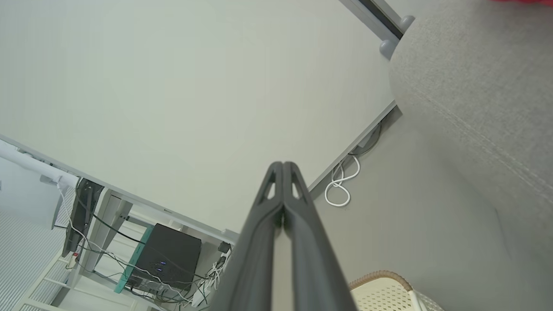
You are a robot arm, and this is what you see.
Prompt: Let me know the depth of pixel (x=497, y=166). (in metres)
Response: 0.180

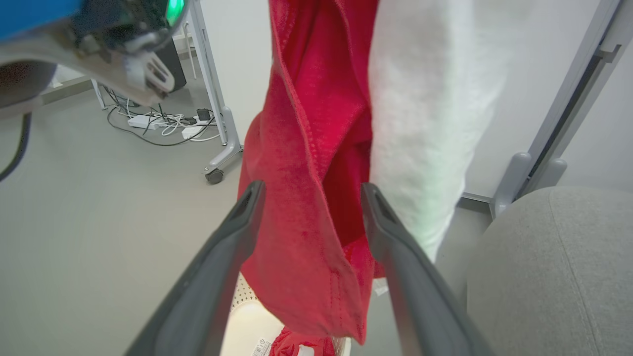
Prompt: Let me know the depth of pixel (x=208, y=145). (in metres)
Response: 1.174

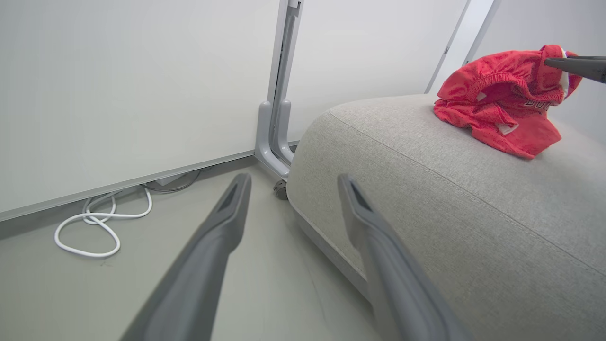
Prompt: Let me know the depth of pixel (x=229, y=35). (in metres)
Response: 0.517

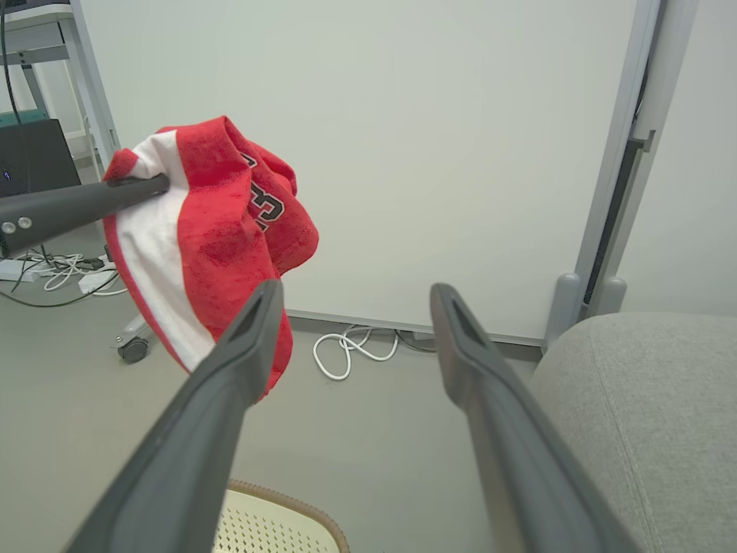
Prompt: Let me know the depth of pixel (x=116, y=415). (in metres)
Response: 0.738

